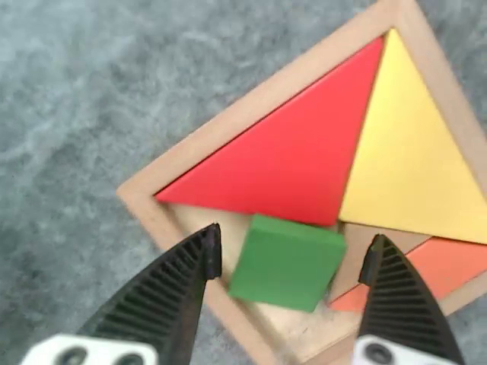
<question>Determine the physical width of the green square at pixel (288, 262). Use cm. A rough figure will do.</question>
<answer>4</answer>
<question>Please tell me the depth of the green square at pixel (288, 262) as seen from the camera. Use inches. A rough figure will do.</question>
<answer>5</answer>
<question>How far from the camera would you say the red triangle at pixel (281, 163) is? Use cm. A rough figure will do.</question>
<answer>13</answer>
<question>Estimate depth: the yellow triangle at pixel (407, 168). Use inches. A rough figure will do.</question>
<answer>5</answer>
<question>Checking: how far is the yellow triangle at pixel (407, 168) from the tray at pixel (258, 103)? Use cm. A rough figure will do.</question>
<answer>6</answer>
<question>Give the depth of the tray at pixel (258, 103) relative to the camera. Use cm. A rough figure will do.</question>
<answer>12</answer>
